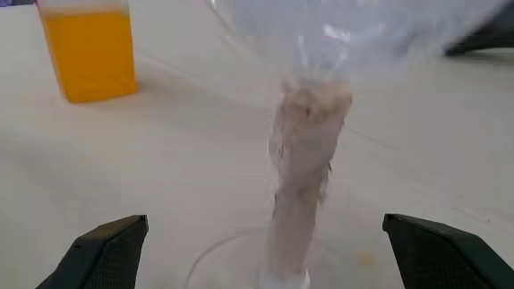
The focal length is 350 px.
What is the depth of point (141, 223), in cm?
9.7
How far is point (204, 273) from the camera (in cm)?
13.5
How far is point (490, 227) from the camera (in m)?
0.165
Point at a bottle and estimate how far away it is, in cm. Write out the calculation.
Position in the image: (85, 13)
Edge pixels: (48, 42), (131, 31)
Apparent span = √((131 - 48)² + (42 - 31)²) = 84 px
True span ≈ 5.6 cm
Distance from the camera = focal length × true span / apparent span = 350 × 5.6 / 84 = 23.3 cm
